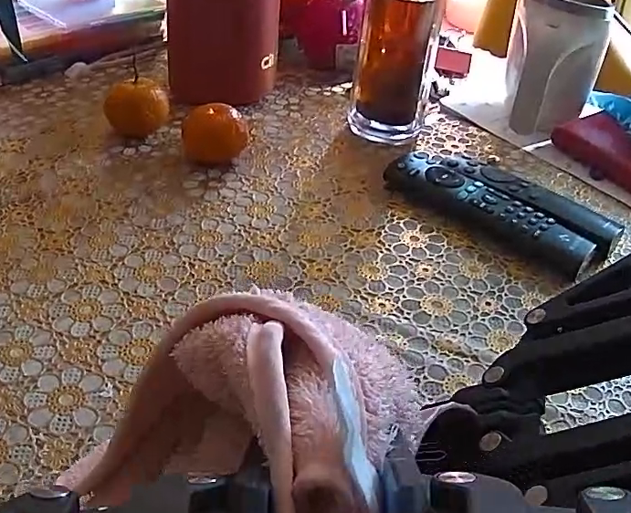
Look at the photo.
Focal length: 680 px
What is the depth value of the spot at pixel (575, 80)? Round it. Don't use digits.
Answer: Fifty-eight centimetres.
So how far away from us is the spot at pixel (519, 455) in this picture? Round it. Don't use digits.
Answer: Nineteen centimetres.
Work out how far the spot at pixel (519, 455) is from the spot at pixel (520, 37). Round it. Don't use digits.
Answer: Forty-nine centimetres.
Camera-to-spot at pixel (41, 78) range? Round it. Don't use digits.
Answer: Sixty-two centimetres.
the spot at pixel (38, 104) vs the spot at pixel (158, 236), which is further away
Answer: The spot at pixel (38, 104).
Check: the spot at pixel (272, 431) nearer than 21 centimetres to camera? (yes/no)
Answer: Yes.
